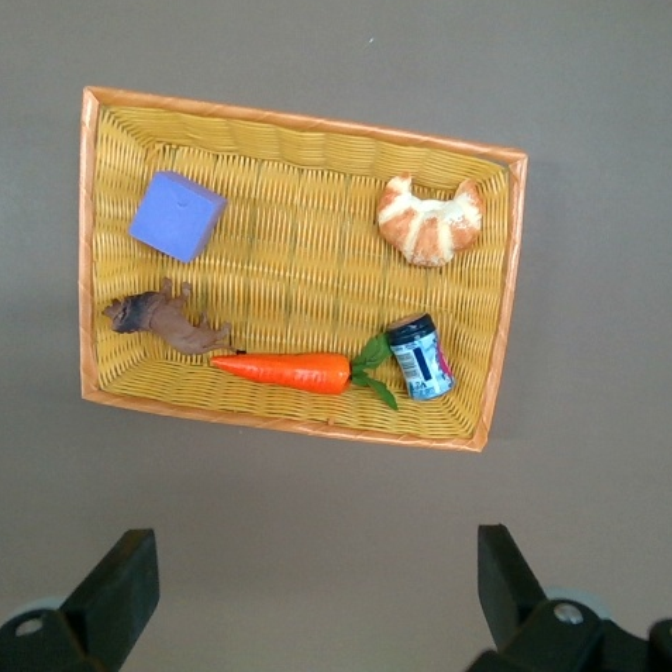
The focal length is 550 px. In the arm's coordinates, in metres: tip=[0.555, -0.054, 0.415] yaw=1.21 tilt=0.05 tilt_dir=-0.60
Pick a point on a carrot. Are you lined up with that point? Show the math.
Carrot: at (316, 372)
Going straight down, the gripper lands at: (346, 327)
Offset right in the picture ≈ -0.030 m
Offset up in the picture ≈ -0.040 m
Picture right, in the arm's axes = (cos(yaw), sin(yaw)) = (cos(1.21), sin(1.21)) = (0.353, 0.936)
Picture up, in the arm's axes = (-sin(yaw), cos(yaw)) = (-0.936, 0.353)
Move = offset right * picture right + offset up * picture up = -0.030 * (0.353, 0.936) + (-0.040) * (-0.936, 0.353) = (0.027, -0.042) m
Goal = tip + move = (0.555, -0.054) + (0.027, -0.042) = (0.582, -0.096) m
Length of the move = sqrt(0.027^2 + (-0.042)^2) = 0.050 m
Lined up (within 0.02 m)? 0.050 >= 0.02, so no
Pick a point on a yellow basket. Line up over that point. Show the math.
Yellow basket: at (297, 269)
Going straight down, the gripper lands at: (346, 327)
Offset right in the picture ≈ -0.050 m
Offset up in the picture ≈ 0.060 m
Picture right, in the arm's axes = (cos(yaw), sin(yaw)) = (cos(1.21), sin(1.21)) = (0.353, 0.936)
Picture up, in the arm's axes = (-sin(yaw), cos(yaw)) = (-0.936, 0.353)
Move = offset right * picture right + offset up * picture up = -0.050 * (0.353, 0.936) + 0.060 * (-0.936, 0.353) = (-0.074, -0.026) m
Goal = tip + move = (0.555, -0.054) + (-0.074, -0.026) = (0.481, -0.080) m
Length of the move = sqrt((-0.074)^2 + (-0.026)^2) = 0.078 m
Lined up to begin with (within 0.02 m)? 0.078 >= 0.02, so no
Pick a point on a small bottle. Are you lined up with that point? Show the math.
Small bottle: at (413, 337)
Going straight down, the gripper lands at: (346, 327)
Offset right in the picture ≈ 0.066 m
Offset up in the picture ≈ -0.004 m
Picture right, in the arm's axes = (cos(yaw), sin(yaw)) = (cos(1.21), sin(1.21)) = (0.353, 0.936)
Picture up, in the arm's axes = (-sin(yaw), cos(yaw)) = (-0.936, 0.353)
Move = offset right * picture right + offset up * picture up = 0.066 * (0.353, 0.936) + (-0.004) * (-0.936, 0.353) = (0.027, 0.060) m
Goal = tip + move = (0.555, -0.054) + (0.027, 0.060) = (0.582, 0.006) m
Length of the move = sqrt(0.027^2 + 0.060^2) = 0.066 m
Lined up (within 0.02 m)? 0.066 >= 0.02, so no
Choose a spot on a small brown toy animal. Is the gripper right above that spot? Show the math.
Small brown toy animal: at (150, 312)
Going straight down, the gripper lands at: (346, 327)
Offset right in the picture ≈ -0.184 m
Offset up in the picture ≈ 0.025 m
Picture right, in the arm's axes = (cos(yaw), sin(yaw)) = (cos(1.21), sin(1.21)) = (0.353, 0.936)
Picture up, in the arm's axes = (-sin(yaw), cos(yaw)) = (-0.936, 0.353)
Move = offset right * picture right + offset up * picture up = -0.184 * (0.353, 0.936) + 0.025 * (-0.936, 0.353) = (-0.088, -0.163) m
Goal = tip + move = (0.555, -0.054) + (-0.088, -0.163) = (0.467, -0.217) m
Length of the move = sqrt((-0.088)^2 + (-0.163)^2) = 0.185 m
Lined up (within 0.02 m)? 0.185 >= 0.02, so no
